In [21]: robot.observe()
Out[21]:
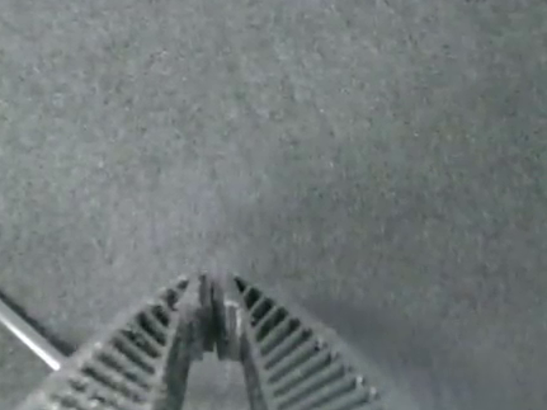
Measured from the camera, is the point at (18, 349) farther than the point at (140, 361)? yes
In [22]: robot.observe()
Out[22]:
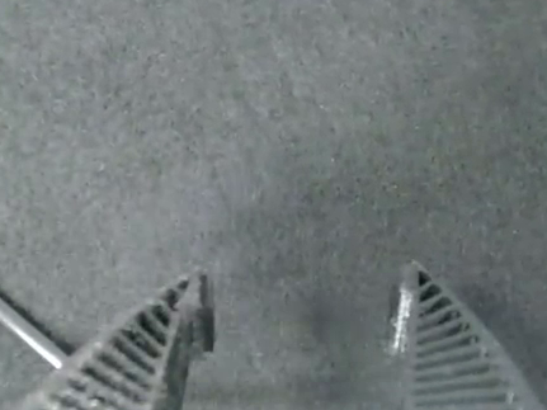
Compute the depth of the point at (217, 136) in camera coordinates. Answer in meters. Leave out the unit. 0.158
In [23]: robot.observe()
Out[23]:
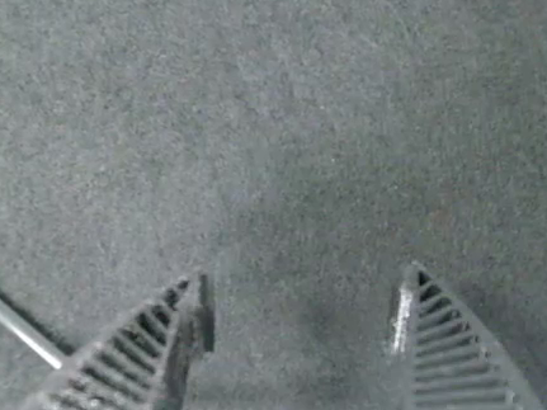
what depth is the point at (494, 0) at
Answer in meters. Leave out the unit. 0.159
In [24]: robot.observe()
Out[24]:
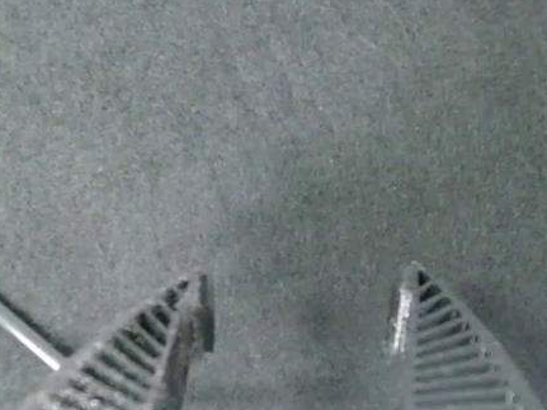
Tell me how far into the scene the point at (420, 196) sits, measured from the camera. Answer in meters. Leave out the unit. 0.153
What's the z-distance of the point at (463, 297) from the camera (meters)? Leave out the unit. 0.150
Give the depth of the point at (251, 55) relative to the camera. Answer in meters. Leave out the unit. 0.160
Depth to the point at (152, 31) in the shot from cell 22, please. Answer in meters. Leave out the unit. 0.162
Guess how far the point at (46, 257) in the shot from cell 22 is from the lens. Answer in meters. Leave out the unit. 0.156
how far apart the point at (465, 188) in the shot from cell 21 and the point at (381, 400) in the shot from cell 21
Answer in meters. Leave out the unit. 0.083
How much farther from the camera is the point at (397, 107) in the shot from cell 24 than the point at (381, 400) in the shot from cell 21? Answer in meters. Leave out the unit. 0.069
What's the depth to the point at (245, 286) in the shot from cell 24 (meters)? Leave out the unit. 0.153
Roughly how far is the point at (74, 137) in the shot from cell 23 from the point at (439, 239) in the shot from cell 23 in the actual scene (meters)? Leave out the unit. 0.103
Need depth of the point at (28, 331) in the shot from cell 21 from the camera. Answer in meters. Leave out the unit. 0.152
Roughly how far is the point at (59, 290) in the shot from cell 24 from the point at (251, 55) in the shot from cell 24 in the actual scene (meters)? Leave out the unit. 0.083
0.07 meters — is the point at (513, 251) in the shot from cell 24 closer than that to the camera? no
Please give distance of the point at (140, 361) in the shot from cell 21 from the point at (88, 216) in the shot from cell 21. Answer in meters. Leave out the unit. 0.071
